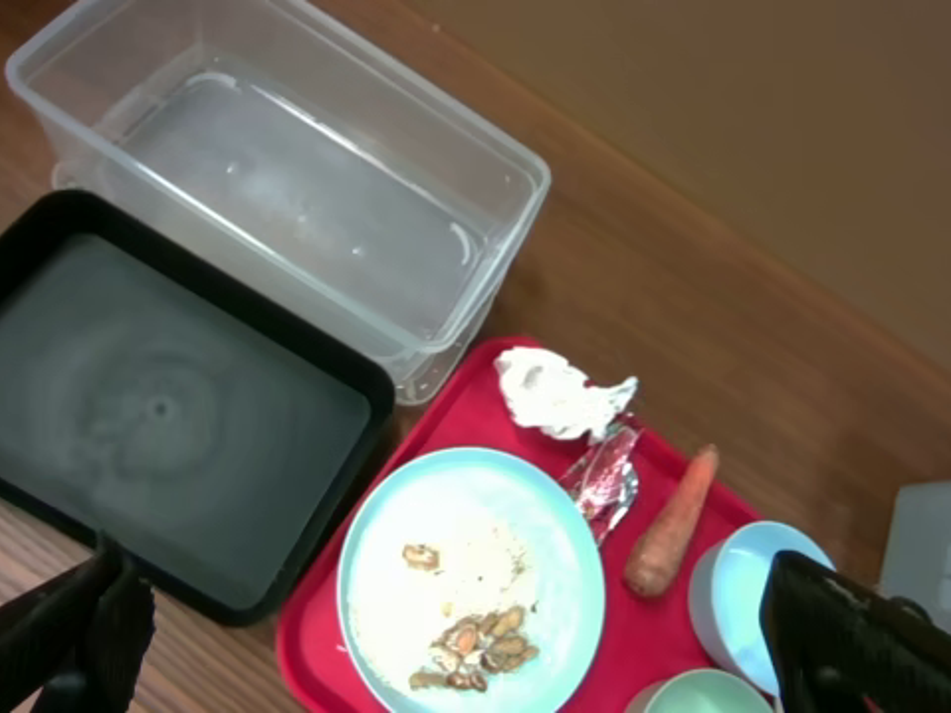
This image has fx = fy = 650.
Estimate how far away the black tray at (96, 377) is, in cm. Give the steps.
Real size ~ 19.0 cm
Edges: (50, 521), (199, 260)
Size in pixels = sqrt((199 - 50)**2 + (521 - 260)**2) = 301 px
Distance from the camera = focal length * real size / size in pixels = 650 * 19.0 / 301 = 41.0 cm
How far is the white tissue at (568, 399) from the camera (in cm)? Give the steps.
Real size ~ 9.1 cm
Edges: (500, 378), (617, 415)
Size in pixels = sqrt((617 - 500)**2 + (415 - 378)**2) = 123 px
Distance from the camera = focal length * real size / size in pixels = 650 * 9.1 / 123 = 48.1 cm
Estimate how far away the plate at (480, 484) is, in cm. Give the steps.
Real size ~ 18.3 cm
Edges: (337, 581), (602, 578)
Size in pixels = sqrt((602 - 337)**2 + (581 - 578)**2) = 265 px
Distance from the camera = focal length * real size / size in pixels = 650 * 18.3 / 265 = 44.9 cm
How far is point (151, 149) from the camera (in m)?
0.500
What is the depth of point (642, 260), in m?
0.604
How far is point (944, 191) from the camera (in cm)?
52.8
